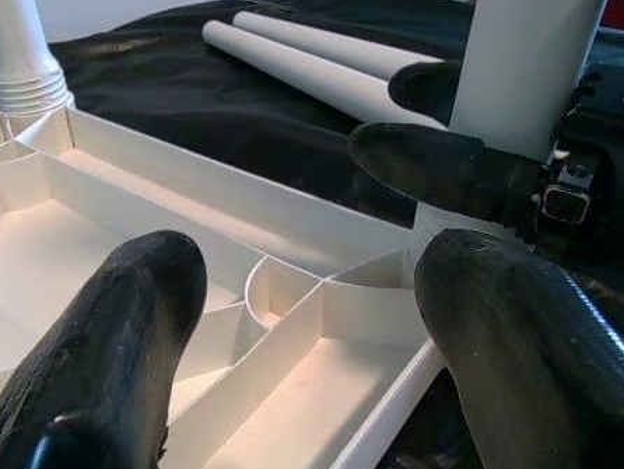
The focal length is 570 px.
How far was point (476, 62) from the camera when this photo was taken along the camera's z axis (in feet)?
0.67

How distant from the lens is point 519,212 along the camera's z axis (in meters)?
0.20

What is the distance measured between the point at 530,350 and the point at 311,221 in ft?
0.81

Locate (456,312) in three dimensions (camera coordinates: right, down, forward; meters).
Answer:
(0.022, 0.012, 0.087)

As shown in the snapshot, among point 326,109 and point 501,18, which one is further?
point 326,109

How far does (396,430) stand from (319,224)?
12.5cm

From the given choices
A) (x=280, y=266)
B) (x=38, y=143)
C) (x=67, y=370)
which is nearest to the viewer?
(x=67, y=370)

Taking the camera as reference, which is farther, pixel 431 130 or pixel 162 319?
pixel 431 130

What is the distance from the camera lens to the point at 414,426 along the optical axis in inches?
9.05

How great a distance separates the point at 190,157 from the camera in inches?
14.11

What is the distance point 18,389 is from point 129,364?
0.01 metres

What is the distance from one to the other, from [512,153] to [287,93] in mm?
387

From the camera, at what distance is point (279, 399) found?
23.1 centimetres

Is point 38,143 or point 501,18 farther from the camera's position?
point 38,143

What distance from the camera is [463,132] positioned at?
21.7 centimetres

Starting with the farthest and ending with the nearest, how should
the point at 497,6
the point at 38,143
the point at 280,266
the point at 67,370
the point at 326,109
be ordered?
the point at 326,109, the point at 38,143, the point at 280,266, the point at 497,6, the point at 67,370

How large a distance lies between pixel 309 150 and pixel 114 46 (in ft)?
1.23

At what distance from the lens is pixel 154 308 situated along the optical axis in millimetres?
75

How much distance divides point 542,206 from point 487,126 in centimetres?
3.5

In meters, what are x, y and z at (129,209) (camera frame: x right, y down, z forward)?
(-0.105, -0.014, 0.320)

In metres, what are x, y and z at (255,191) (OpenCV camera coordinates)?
(-0.033, -0.025, 0.333)

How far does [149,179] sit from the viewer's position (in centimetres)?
39.3

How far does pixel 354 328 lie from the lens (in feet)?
0.83
